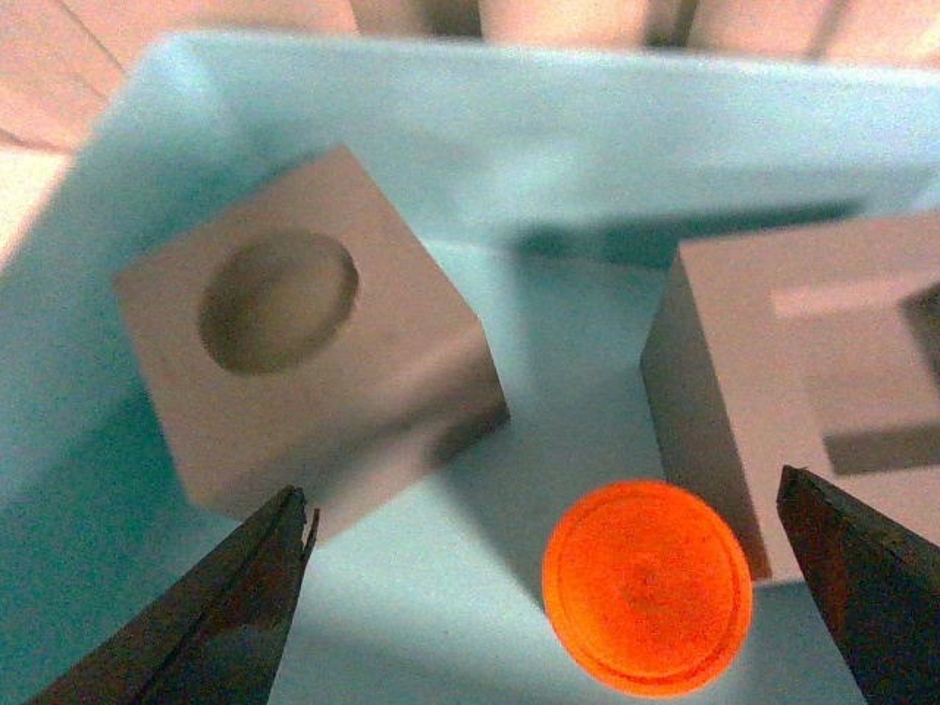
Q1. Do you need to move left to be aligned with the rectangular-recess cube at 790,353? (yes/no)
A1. No

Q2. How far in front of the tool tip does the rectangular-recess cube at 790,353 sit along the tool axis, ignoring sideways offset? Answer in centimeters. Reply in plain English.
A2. 5.3 centimeters in the pointing direction.

